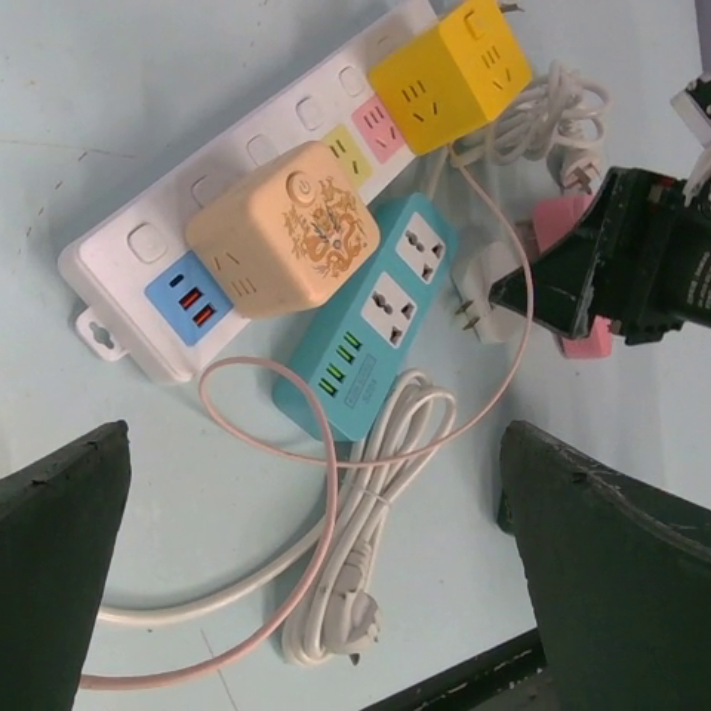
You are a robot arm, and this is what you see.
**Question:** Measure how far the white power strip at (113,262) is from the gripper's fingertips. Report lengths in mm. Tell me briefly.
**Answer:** The gap is 161 mm.

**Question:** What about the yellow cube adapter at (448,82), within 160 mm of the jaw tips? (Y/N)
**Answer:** N

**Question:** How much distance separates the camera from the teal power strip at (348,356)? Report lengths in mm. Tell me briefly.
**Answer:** 349 mm, roughly.

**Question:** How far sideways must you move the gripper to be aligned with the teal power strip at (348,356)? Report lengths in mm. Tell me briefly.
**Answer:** My estimate is 17 mm right.

